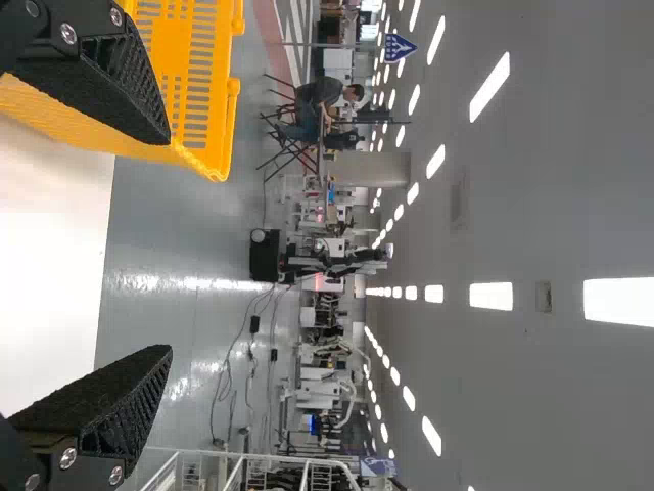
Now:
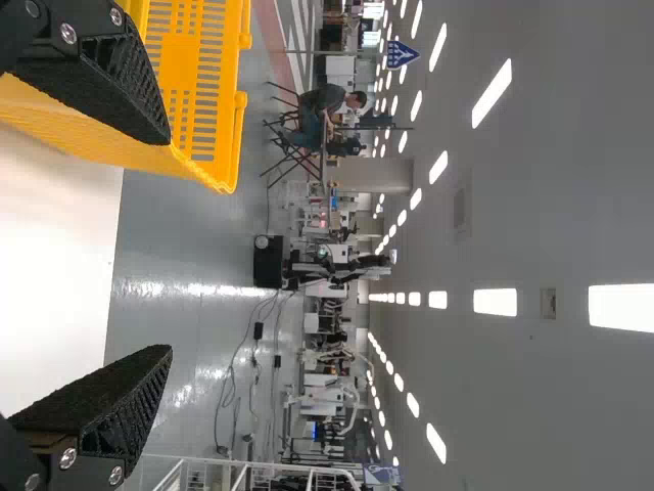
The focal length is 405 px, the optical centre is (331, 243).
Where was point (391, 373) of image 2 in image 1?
[388, 367]
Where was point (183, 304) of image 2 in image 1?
[179, 297]
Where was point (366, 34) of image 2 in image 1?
[364, 27]
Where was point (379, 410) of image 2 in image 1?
[375, 404]
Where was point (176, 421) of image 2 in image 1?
[172, 414]
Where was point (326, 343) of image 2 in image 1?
[322, 337]
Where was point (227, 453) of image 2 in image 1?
[223, 446]
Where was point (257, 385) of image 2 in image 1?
[253, 378]
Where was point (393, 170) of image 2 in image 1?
[390, 164]
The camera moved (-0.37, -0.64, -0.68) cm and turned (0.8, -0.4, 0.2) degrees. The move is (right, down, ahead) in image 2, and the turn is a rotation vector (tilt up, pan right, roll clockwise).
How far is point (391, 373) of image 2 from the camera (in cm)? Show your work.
Same point in image 1: (388, 367)
Lens distortion: small
Without the rotation = (388, 367) rotated by (-0.8, 0.4, -0.2) degrees = (392, 373)
Shift in x = 392 − 391 = 1 px, too small to triangulate
Depth by eye ≈ 879.6 cm
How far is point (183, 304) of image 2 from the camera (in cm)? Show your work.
Same point in image 1: (179, 297)
Lens distortion: small
Without the rotation = (179, 297) rotated by (-0.8, 0.4, -0.2) degrees = (182, 303)
Shift in x = 182 − 183 = -1 px, too small to triangulate
Depth by eye ≈ 259.4 cm
